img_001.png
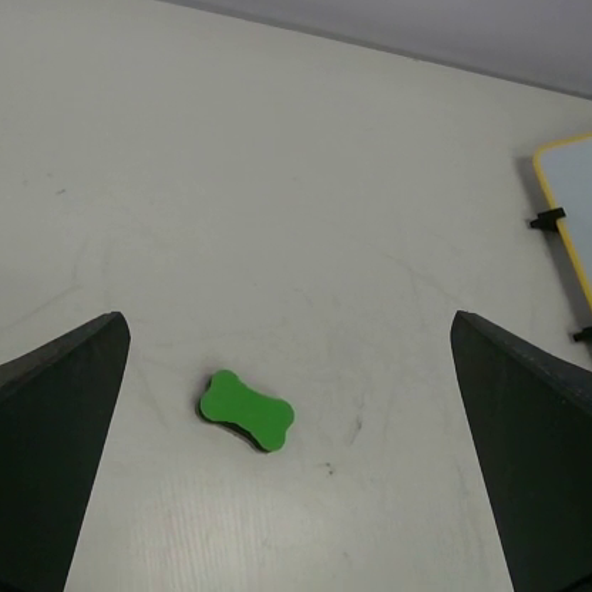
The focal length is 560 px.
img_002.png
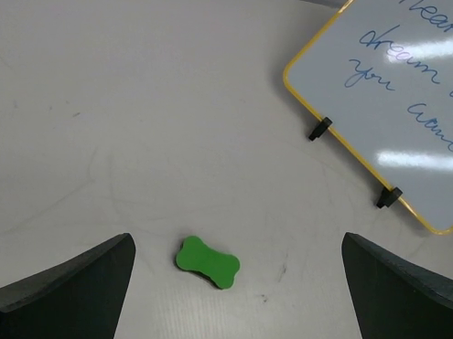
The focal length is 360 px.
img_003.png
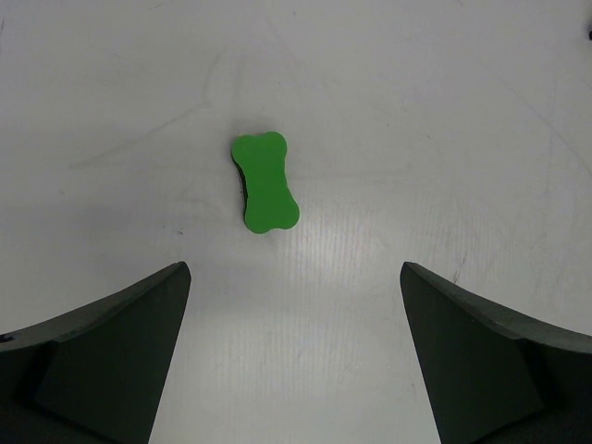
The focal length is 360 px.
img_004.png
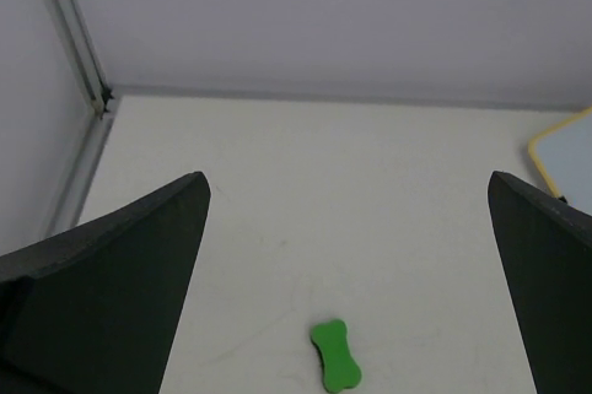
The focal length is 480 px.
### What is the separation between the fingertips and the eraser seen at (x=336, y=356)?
17.3 in

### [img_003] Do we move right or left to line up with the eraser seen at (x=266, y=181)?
Left

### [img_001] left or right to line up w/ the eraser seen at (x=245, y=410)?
Left

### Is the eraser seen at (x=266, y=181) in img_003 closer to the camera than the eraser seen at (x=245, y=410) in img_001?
Yes

